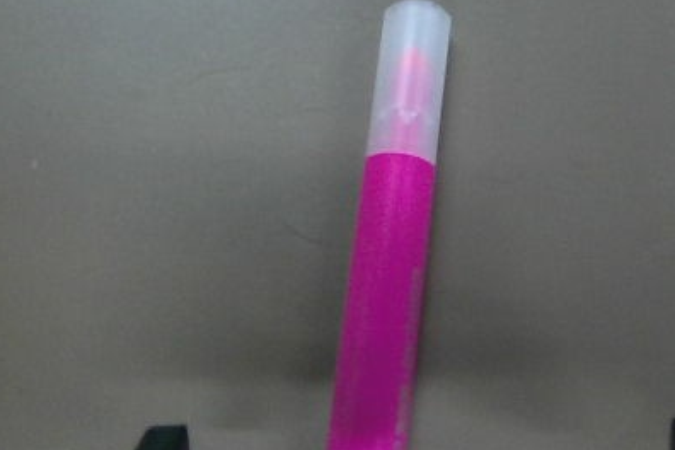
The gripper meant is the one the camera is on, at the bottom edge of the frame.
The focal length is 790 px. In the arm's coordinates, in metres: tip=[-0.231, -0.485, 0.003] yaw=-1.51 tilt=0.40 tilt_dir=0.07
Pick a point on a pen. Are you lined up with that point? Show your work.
Pen: at (380, 334)
Spot straight below the gripper: (423, 441)
Offset right in the picture ≈ -0.009 m
Offset up in the picture ≈ 0.021 m
Picture right, in the arm's axes = (cos(yaw), sin(yaw)) = (cos(-1.51), sin(-1.51)) = (0.061, -0.998)
Picture up, in the arm's axes = (-sin(yaw), cos(yaw)) = (0.998, 0.061)
Move = offset right × picture right + offset up × picture up = -0.009 × (0.061, -0.998) + 0.021 × (0.998, 0.061) = (0.020, 0.010) m
Target = tip + move = (-0.231, -0.485) + (0.020, 0.010) = (-0.211, -0.475) m
Length of the move = √(0.020² + 0.010²) = 0.022 m
Lined up (within 0.02 m)? 0.022 ≥ 0.02, so no
